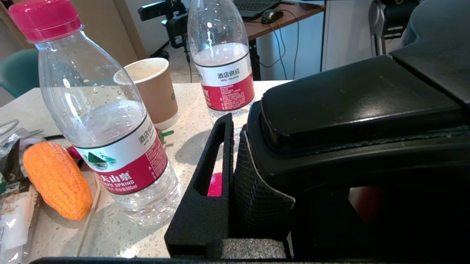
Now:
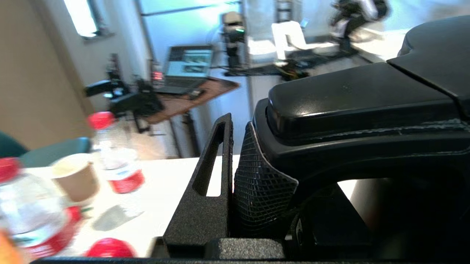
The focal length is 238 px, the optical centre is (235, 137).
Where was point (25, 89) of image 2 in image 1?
[80, 22]
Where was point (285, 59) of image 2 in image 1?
out of view
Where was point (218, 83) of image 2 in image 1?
[295, 6]
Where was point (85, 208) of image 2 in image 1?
[166, 132]
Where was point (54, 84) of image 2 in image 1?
[106, 18]
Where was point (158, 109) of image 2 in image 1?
hidden
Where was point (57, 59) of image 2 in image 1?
out of view
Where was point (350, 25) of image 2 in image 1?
out of view
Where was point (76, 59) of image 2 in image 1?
out of view
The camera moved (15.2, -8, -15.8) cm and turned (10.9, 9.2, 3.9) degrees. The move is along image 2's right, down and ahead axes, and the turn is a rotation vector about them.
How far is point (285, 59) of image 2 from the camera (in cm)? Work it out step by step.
Match in image 1: out of view, so can't triangulate
Depth ≈ 128.9 cm
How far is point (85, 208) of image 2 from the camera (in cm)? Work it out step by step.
Match in image 1: (166, 132)
Lens distortion: small
With the camera's turn undone = (166, 132) rotated by (-10.9, -9.2, -3.9) degrees = (122, 185)
Parallax in x = 122 - 85 = 37 px
Pixels from centre = 122 - 235 = -113 px
Depth = (focal length × move right - pixels from centre × move ahead) / parallax = (238 × 15.2 - (-113) × (-15.8)) / 37 = (3617.6 - 1785.4) / 37 = 1832.2 / 37 = 49.5 cm
